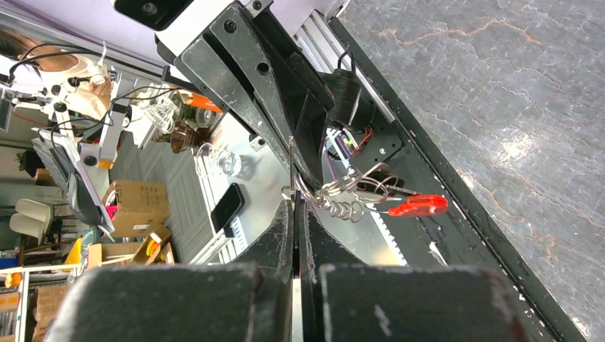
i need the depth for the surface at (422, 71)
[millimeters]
approx. 515 millimeters
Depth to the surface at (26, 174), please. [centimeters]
approx. 522.7 centimeters
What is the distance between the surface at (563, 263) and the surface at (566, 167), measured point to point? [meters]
approx. 0.115 meters
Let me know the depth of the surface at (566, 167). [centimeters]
approx. 37.0 centimeters
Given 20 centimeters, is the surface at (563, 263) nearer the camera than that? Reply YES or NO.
NO
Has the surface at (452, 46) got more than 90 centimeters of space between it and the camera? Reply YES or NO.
NO
